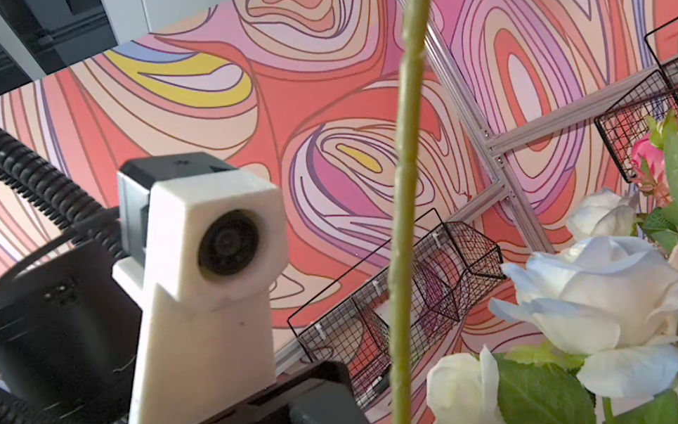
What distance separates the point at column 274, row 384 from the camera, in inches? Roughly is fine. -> The point at column 274, row 384 has a depth from the camera of 7 inches.
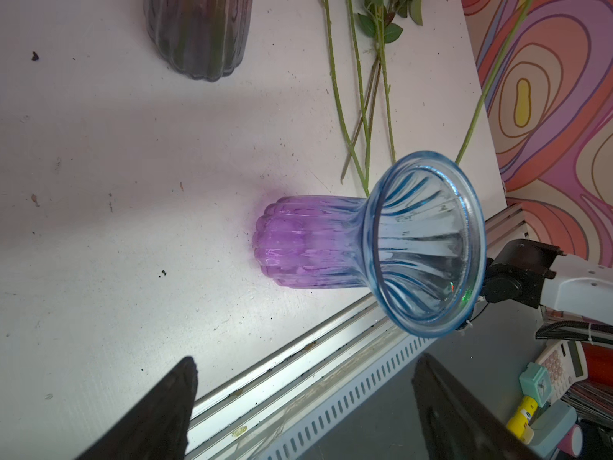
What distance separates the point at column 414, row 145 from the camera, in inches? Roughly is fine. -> The point at column 414, row 145 has a depth from the camera of 18 inches.
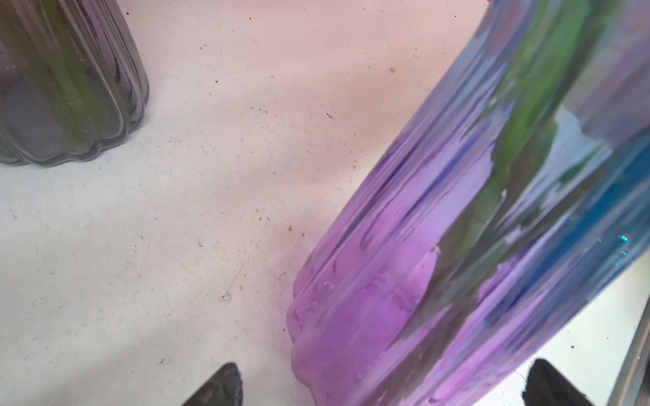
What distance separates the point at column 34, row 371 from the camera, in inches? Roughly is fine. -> The point at column 34, row 371 has a depth from the camera of 7 inches.
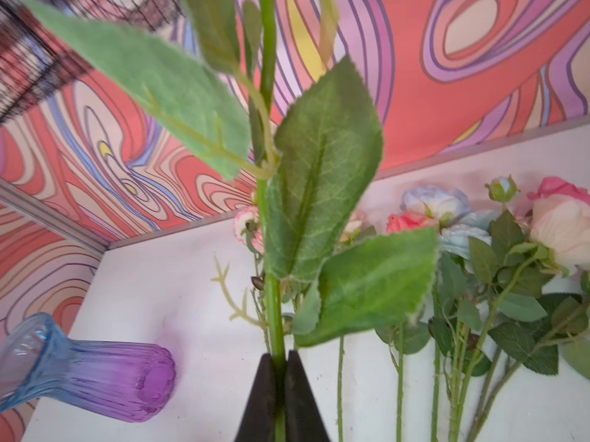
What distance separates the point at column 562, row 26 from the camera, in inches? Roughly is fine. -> The point at column 562, row 26 has a depth from the camera of 14 inches.
